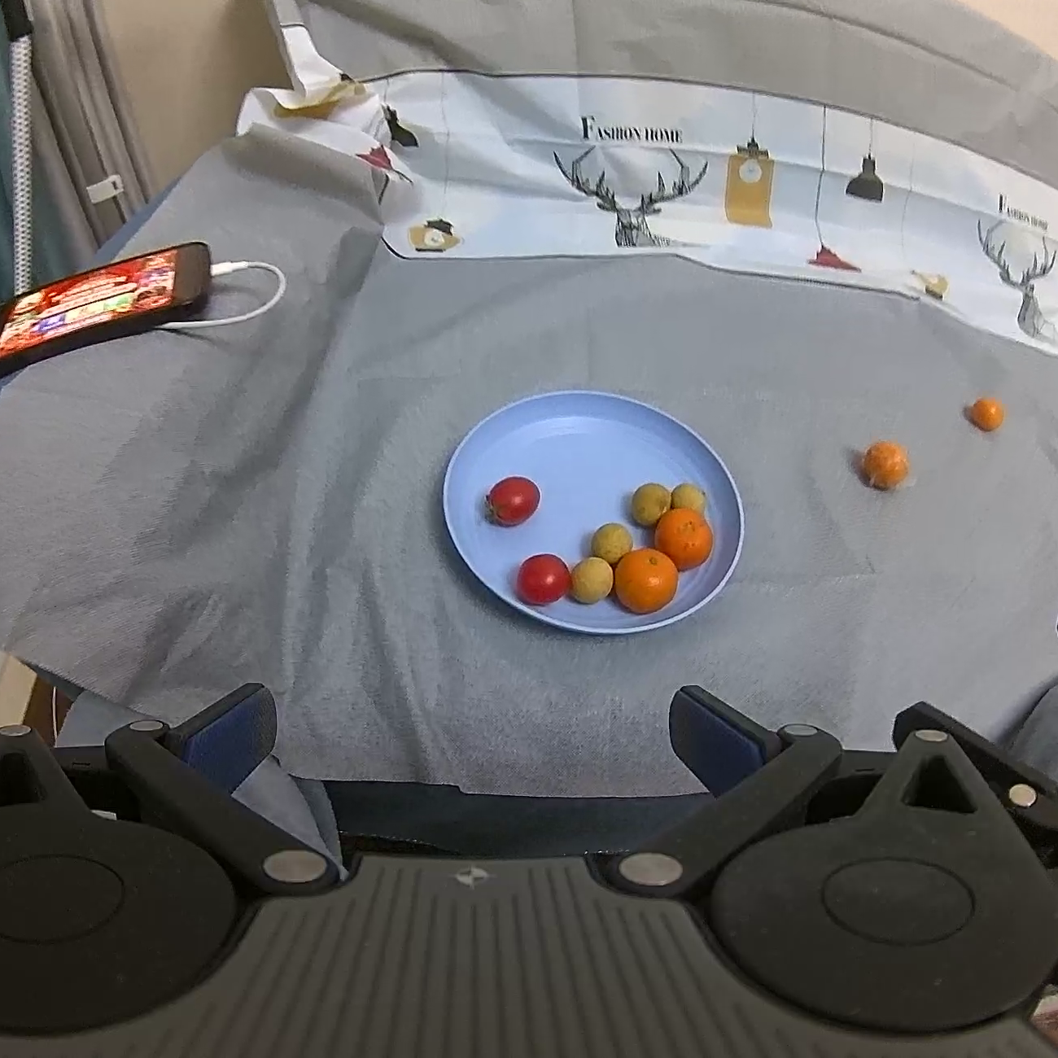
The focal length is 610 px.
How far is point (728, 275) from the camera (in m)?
0.570
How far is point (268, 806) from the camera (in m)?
0.262
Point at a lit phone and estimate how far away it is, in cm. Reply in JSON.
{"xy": [92, 308], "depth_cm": 28.6}
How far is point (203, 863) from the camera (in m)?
0.057
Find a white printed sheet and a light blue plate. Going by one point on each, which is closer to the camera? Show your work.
White printed sheet: pixel (739, 180), depth ≈ 59.8 cm
Light blue plate: pixel (576, 432), depth ≈ 43.5 cm
Comparison: 43.5 < 59.8
Closer to the camera: light blue plate
